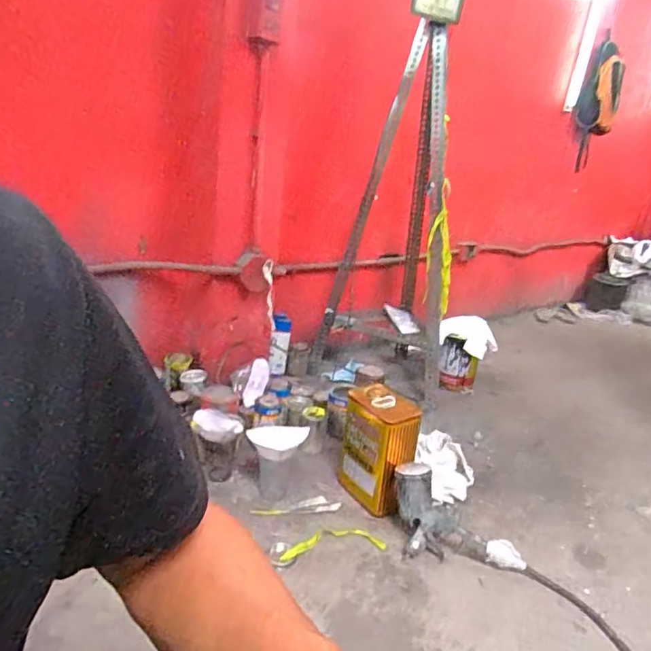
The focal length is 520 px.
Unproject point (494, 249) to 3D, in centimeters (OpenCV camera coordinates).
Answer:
(85.0, -38.1, 254.3)

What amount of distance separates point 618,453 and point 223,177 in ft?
4.54

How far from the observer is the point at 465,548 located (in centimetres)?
104.6

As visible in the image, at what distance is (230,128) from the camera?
139.0 centimetres

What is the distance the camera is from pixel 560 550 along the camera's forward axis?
3.582ft

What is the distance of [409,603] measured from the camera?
0.95 meters

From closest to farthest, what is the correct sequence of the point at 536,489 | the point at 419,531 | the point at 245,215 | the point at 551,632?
1. the point at 551,632
2. the point at 419,531
3. the point at 536,489
4. the point at 245,215

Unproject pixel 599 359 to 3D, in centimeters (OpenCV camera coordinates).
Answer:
(128.6, 15.8, 232.9)

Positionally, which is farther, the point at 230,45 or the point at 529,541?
the point at 230,45

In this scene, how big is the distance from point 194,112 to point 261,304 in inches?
20.50

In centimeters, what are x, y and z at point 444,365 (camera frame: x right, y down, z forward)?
(41.8, 14.0, 178.4)

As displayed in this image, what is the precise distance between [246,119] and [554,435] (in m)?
1.30

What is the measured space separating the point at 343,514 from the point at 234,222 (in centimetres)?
81.9

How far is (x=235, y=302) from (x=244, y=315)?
0.05 meters

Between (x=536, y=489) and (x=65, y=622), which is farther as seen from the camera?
(x=536, y=489)

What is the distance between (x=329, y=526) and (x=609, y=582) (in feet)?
1.92

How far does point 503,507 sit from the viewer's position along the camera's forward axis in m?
1.22

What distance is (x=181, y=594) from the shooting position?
325 millimetres

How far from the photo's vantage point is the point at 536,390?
1940mm

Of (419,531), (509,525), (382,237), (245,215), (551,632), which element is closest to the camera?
(551,632)

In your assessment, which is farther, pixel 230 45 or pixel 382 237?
pixel 382 237

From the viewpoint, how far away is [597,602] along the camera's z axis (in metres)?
0.96

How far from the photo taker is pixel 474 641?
34.33 inches
